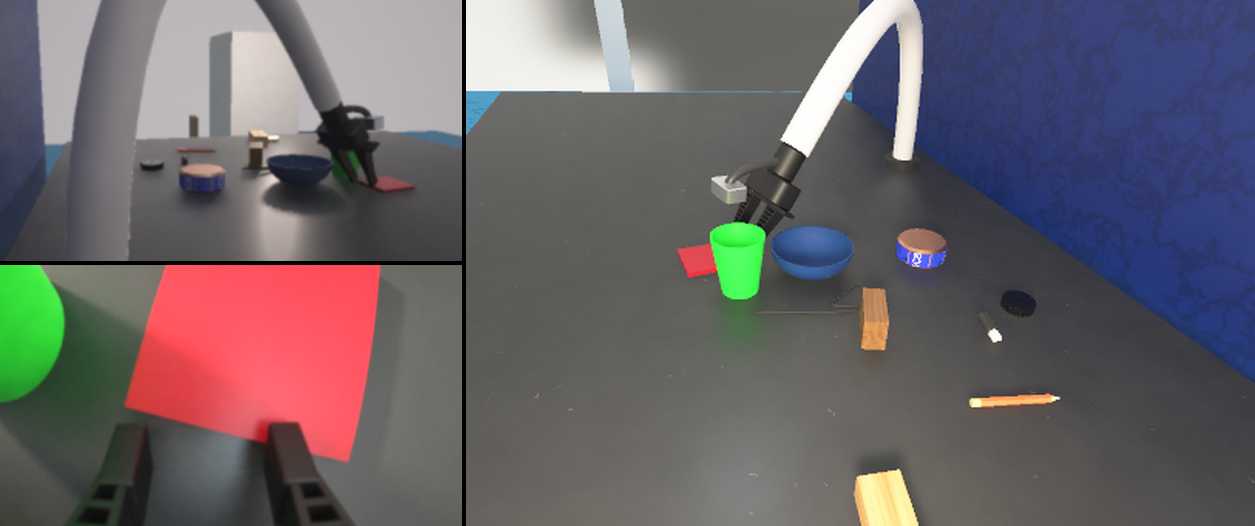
How far back from the lens is the tile @ 259,332? -> around 10 cm
Depth of the surface at 411,398 from the viewer? -> around 12 cm
Length of the straight line joining the tile @ 259,332 and the surface at 371,434? -> around 6 cm
What depth would a depth sensor at the camera report for the surface at 448,382? -> around 12 cm
So how far away from us is the surface at 280,378 in this picture? -> around 10 cm
